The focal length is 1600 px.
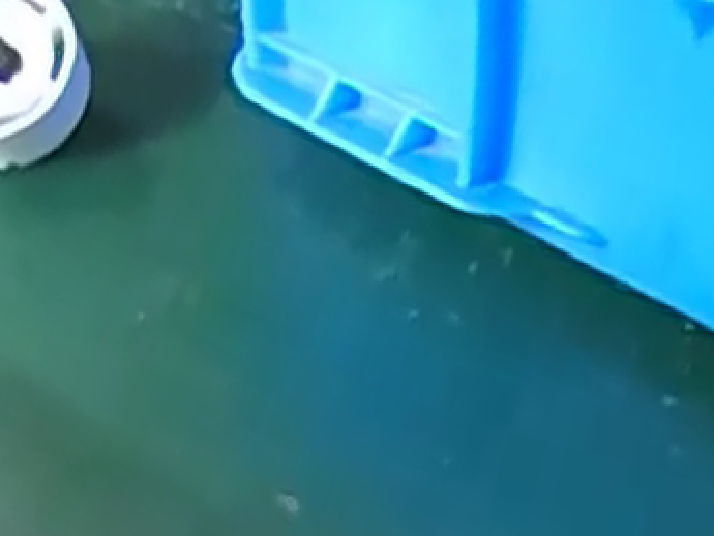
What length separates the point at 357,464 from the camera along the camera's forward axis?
38.0 centimetres

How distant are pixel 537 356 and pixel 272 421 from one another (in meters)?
0.069

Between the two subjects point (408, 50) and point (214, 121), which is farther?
point (214, 121)

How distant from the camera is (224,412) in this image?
1.289 feet

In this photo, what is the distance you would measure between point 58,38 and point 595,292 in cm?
16.7

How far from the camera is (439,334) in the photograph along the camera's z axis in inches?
16.33

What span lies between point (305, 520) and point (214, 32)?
0.650ft

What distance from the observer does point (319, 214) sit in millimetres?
435

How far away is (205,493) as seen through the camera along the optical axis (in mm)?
378

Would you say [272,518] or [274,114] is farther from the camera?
[274,114]

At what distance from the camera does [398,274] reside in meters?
0.424

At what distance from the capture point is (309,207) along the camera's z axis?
437mm

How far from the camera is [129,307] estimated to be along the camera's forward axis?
42.6cm

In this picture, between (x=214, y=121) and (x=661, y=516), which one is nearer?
(x=661, y=516)

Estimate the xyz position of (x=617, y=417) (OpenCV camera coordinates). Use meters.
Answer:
(0.062, 0.035, 0.392)

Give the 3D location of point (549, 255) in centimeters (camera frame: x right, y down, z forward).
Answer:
(4.8, -0.3, 41.2)

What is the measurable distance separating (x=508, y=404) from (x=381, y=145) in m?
0.078

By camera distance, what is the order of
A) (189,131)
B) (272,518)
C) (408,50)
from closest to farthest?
(272,518) → (408,50) → (189,131)

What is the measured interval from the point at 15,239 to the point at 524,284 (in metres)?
0.146

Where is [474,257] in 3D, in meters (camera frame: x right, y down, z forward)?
(0.030, -0.003, 0.421)

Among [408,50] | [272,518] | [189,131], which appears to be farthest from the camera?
[189,131]

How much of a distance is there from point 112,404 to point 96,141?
0.326 ft

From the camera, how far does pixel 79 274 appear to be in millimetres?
438
